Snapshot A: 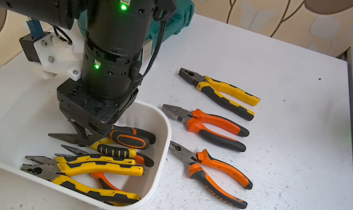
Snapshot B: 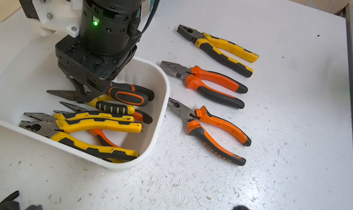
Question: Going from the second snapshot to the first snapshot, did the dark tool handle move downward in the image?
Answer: Yes

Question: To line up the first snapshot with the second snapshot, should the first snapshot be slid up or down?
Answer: Up

